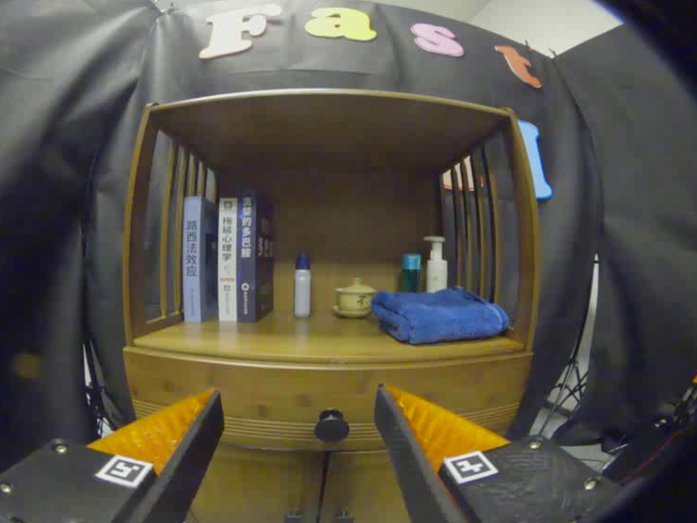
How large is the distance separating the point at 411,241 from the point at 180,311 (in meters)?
0.528

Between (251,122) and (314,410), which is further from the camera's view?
(251,122)

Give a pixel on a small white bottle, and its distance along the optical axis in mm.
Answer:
(303,285), 582 mm

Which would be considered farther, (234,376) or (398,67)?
(398,67)

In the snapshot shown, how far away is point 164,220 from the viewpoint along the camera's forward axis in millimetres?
407

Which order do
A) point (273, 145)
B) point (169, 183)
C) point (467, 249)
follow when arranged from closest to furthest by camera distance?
point (169, 183) < point (273, 145) < point (467, 249)

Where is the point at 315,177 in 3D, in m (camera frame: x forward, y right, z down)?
(0.695, -0.072, -0.227)

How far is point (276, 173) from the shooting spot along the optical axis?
682mm

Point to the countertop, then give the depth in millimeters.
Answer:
[277, 338], 407 millimeters

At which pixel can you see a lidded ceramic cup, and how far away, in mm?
(355,298), 577 mm

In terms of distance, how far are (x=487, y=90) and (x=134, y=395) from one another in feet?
3.939

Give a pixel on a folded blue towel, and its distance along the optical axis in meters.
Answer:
[438,314], 0.398 meters

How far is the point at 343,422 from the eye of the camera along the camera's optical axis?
0.272 metres

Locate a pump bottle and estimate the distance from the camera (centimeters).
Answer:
(435,264), 63.5 centimeters

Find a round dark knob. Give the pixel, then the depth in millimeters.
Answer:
(331, 425), 270 millimeters

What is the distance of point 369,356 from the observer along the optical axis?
1.119 ft

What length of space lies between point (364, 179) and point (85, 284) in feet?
2.445

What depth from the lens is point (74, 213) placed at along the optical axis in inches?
19.75

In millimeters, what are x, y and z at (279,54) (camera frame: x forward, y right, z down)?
(650, -156, -665)

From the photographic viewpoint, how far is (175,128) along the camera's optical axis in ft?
1.283

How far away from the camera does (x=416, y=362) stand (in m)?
0.340

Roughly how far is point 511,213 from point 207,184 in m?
0.787

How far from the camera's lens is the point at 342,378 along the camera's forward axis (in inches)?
12.36
